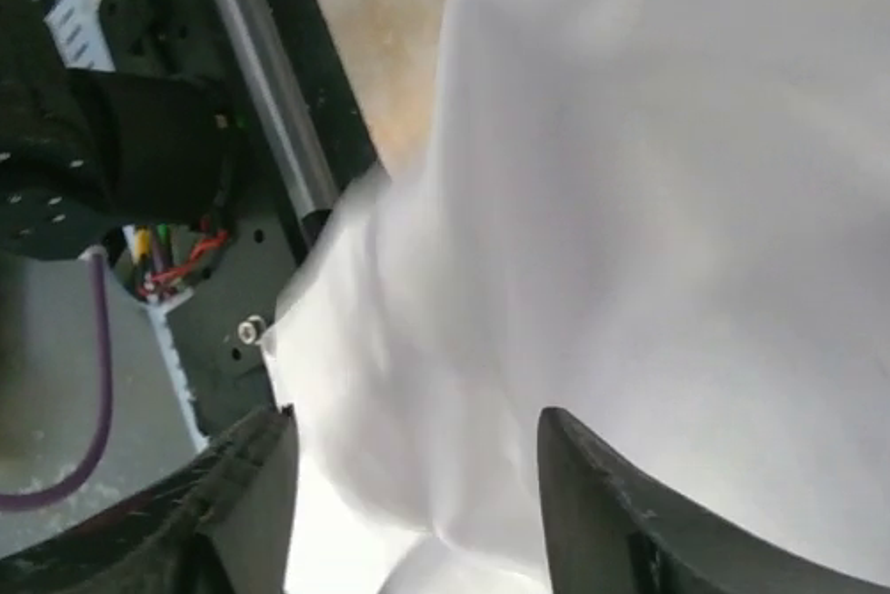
Input: What depth does the camera see the cloth at (779, 229) at? I need it in millimetres. A rough figure will do.
Output: 217 mm
Input: Checking alignment with the cloth at (779, 229): does the arm go left or right?
Output: right
